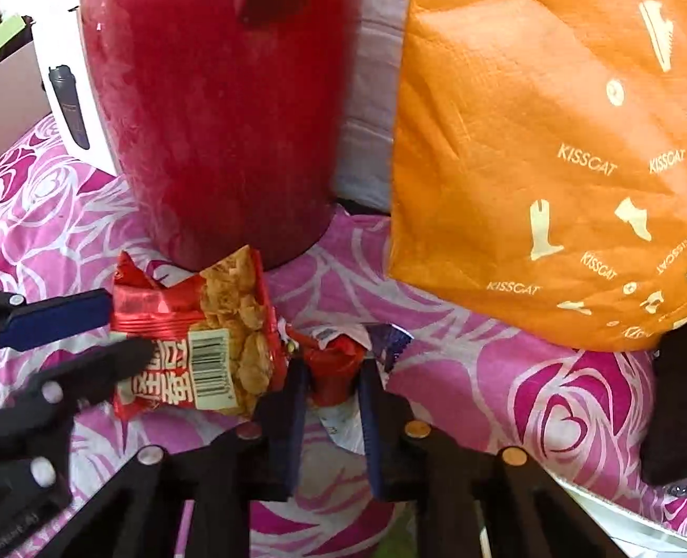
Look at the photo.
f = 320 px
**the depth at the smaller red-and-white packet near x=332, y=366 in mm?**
109 millimeters

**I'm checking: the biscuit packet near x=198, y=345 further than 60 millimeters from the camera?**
yes

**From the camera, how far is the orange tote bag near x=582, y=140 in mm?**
69 millimeters

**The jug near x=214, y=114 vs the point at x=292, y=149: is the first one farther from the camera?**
no

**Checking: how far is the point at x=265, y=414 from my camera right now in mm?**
85 millimeters

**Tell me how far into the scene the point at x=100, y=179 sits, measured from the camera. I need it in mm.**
196 millimeters

